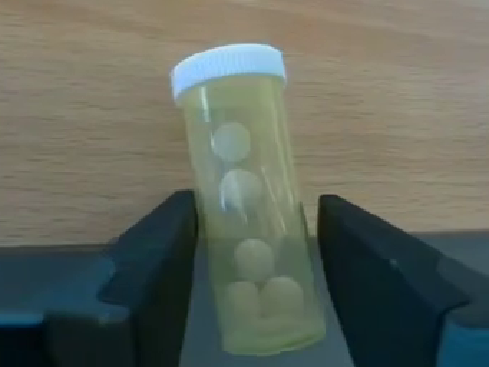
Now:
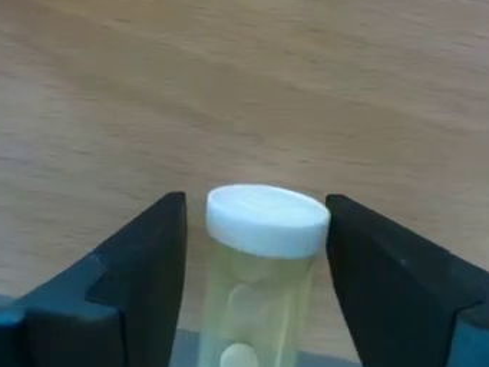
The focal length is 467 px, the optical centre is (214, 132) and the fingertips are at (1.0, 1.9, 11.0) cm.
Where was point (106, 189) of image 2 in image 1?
[78, 104]
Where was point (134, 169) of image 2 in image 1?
[100, 81]
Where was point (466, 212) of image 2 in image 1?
[378, 85]
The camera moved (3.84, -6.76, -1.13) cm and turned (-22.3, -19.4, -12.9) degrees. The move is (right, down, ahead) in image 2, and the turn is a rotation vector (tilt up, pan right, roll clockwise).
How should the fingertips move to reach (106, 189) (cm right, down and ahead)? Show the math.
In image 1: (78, 104)
Lens distortion: small
With the camera's turn undone = (78, 104) rotated by (22.3, 19.4, 12.9) degrees = (267, -103)
Shift in y = -103 - 189 = -292 px
Pixels from centre = -103 - 132 = -235 px
Depth = (focal length × move down - pixels from centre × move ahead) / shift = (467 × (-6.76) - (-235) × (-1.13)) / (-292) = (-3156.92 - 265.55) / (-292) = -3422.47 / (-292) = 11.7 cm
Right of the camera = (x - centre x) × depth / focal length = (106 - 214) × 11.7 / 467 = -2.7 cm
Down from the camera = (y - centre y) × depth / focal length = (189 - 132) × 11.7 / 467 = 1.4 cm
From the fingertips = (right, down, depth) - fingertips = (-2.7, 1.4, 11.7) - (1.0, 1.9, 11.0) = (-3.7, -0.5, 0.7) cm
Between the fingers? maybe
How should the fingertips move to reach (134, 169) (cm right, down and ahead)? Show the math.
In image 1: (100, 81)
Lens distortion: small
With the camera's turn undone = (100, 81) rotated by (22.3, 19.4, 12.9) degrees = (295, -128)
Shift in y = -128 - 169 = -297 px
Pixels from centre = -128 - 132 = -260 px
Depth = (focal length × move down - pixels from centre × move ahead) / shift = (467 × (-6.76) - (-260) × (-1.13)) / (-297) = (-3156.92 - 293.8) / (-297) = -3450.72 / (-297) = 11.6 cm
Right of the camera = (x - centre x) × depth / focal length = (134 - 214) × 11.6 / 467 = -2.0 cm
Down from the camera = (y - centre y) × depth / focal length = (169 - 132) × 11.6 / 467 = 0.9 cm
From the fingertips = (right, down, depth) - fingertips = (-2.0, 0.9, 11.6) - (1.0, 1.9, 11.0) = (-3.0, -1.0, 0.6) cm
Between the fingers? maybe
